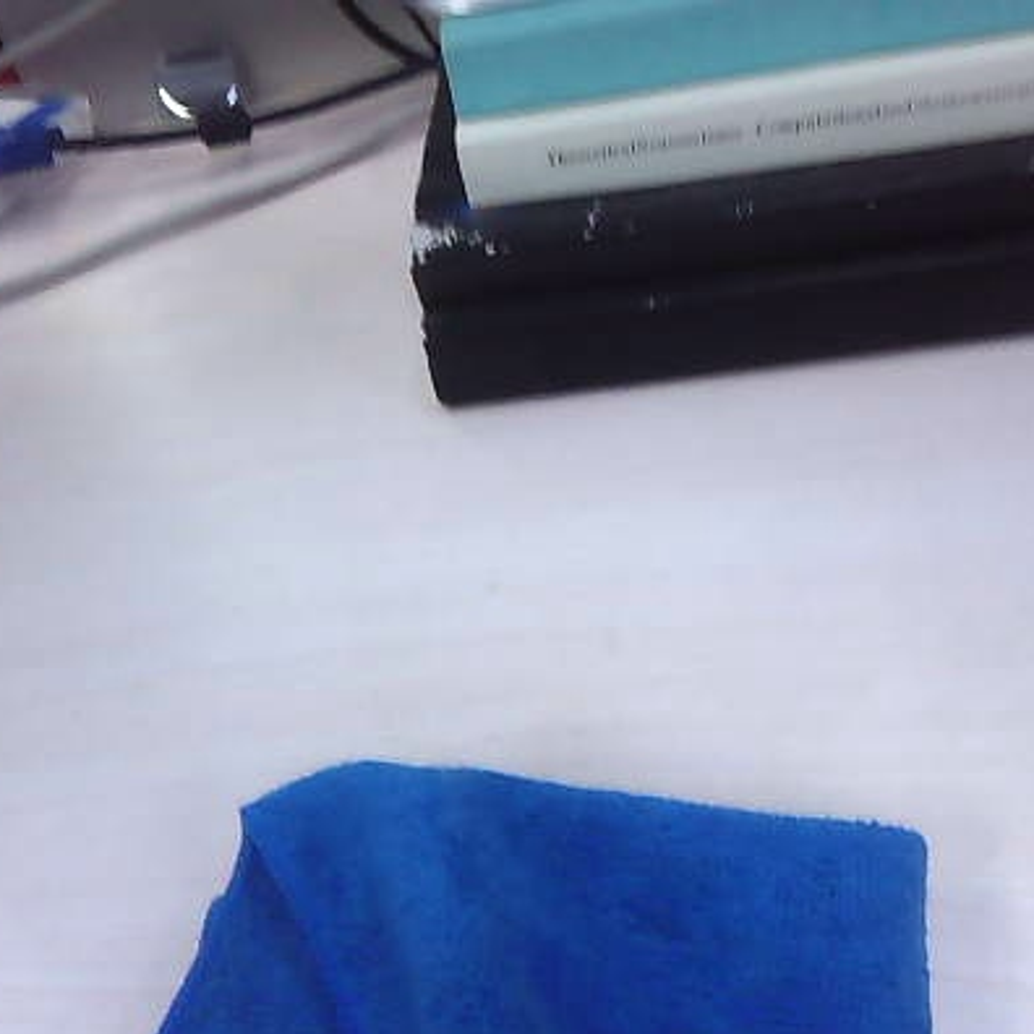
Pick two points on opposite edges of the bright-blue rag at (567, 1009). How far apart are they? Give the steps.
Physical span: about 14.8 cm
Endpoints: (171, 1009), (928, 1009)
Span in pixels = 928 - 171 = 757 px
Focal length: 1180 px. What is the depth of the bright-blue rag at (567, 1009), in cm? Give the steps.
Depth = focal length * physical span / span in pixels = 1180 * 14.8 / 757 = 23.1 cm
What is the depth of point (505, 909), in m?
0.22
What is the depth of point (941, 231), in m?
0.35
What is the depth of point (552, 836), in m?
0.24
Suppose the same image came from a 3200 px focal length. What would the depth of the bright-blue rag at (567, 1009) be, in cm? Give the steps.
Depth = focal length * physical span / span in pixels = 3200 * 14.8 / 757 = 62.6 cm
